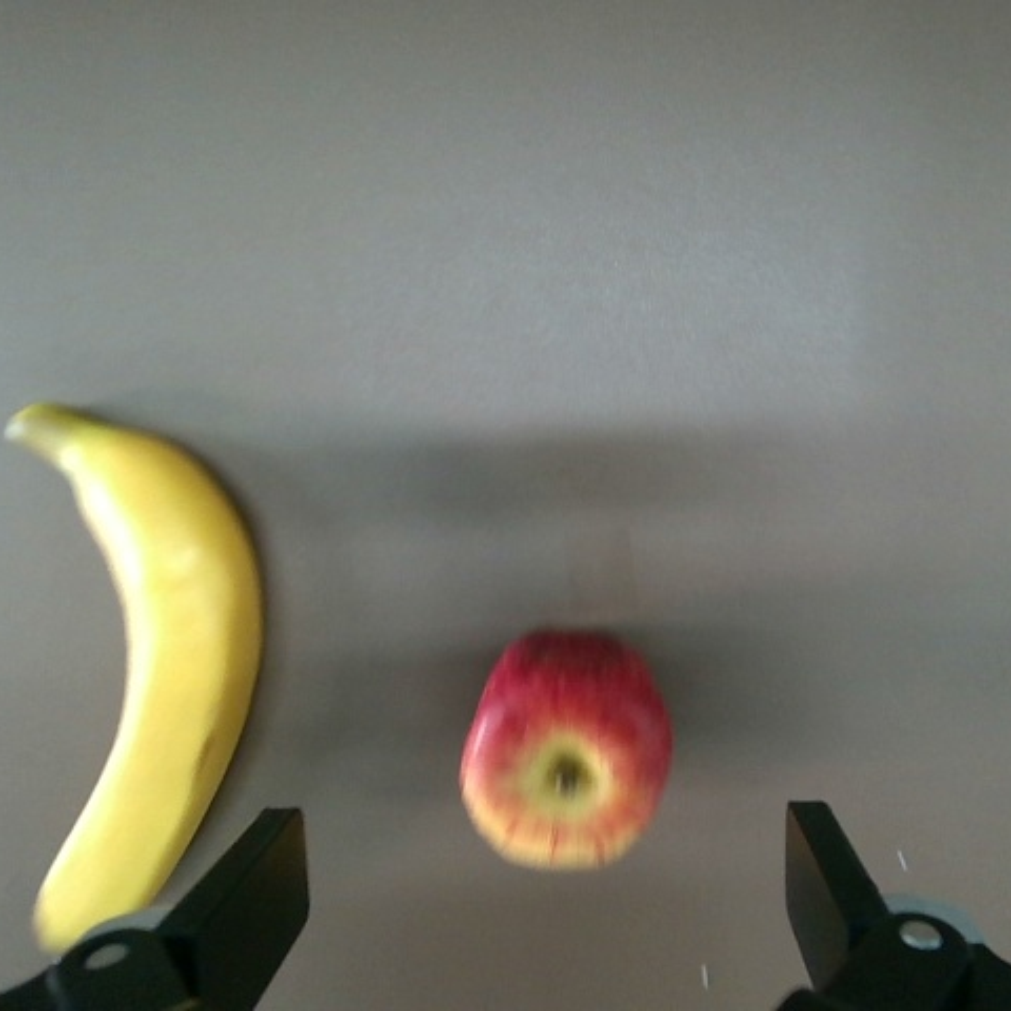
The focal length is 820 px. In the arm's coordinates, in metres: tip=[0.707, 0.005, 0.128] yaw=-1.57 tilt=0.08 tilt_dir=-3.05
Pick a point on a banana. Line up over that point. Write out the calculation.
Banana: at (167, 527)
Where the gripper would land: (567, 671)
Offset right in the picture ≈ -0.131 m
Offset up in the picture ≈ 0.043 m
Picture right, in the arm's axes = (cos(yaw), sin(yaw)) = (cos(-1.57), sin(-1.57)) = (0.001, -1.000)
Picture up, in the arm's axes = (-sin(yaw), cos(yaw)) = (1.000, 0.001)
Move = offset right × picture right + offset up × picture up = -0.131 × (0.001, -1.000) + 0.043 × (1.000, 0.001) = (0.043, 0.131) m
Goal = tip + move = (0.707, 0.005) + (0.043, 0.131) = (0.750, 0.136) m
Distance to move = √(0.043² + 0.131²) = 0.138 m
Lined up before the move (within 0.02 m)? 0.138 ≥ 0.02, so no
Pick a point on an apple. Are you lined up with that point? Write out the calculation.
Apple: at (565, 763)
Where the gripper would land: (567, 671)
Offset right in the picture ≈ -0.001 m
Offset up in the picture ≈ -0.025 m
Picture right, in the arm's axes = (cos(yaw), sin(yaw)) = (cos(-1.57), sin(-1.57)) = (0.001, -1.000)
Picture up, in the arm's axes = (-sin(yaw), cos(yaw)) = (1.000, 0.001)
Move = offset right × picture right + offset up × picture up = -0.001 × (0.001, -1.000) + (-0.025) × (1.000, 0.001) = (-0.025, 0.001) m
Goal = tip + move = (0.707, 0.005) + (-0.025, 0.001) = (0.682, 0.006) m
Distance to move = √((-0.025)² + 0.001²) = 0.025 m
Lined up (within 0.02 m)? 0.025 ≥ 0.02, so no
